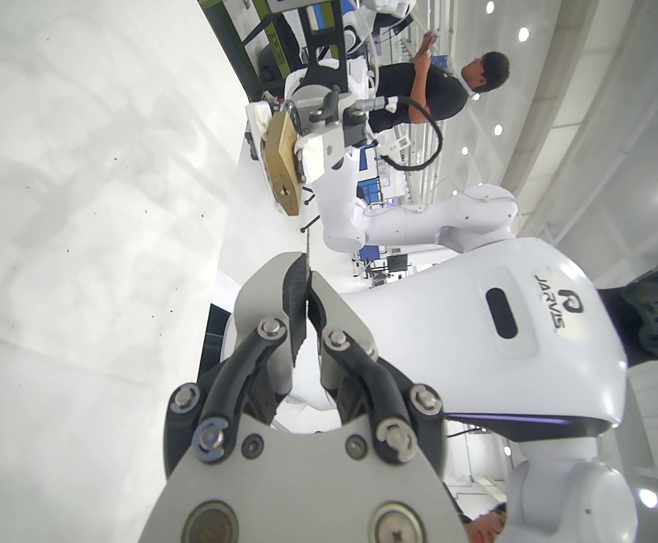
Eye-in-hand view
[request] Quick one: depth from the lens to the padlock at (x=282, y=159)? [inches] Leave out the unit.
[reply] 4.4
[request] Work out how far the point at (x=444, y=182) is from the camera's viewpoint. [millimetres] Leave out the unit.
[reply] 5468
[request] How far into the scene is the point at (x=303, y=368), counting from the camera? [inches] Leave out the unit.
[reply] 15.7
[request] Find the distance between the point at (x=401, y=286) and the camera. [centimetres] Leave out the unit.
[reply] 42.6
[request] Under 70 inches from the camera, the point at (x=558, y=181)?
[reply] no
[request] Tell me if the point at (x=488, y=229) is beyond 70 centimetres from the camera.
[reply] no
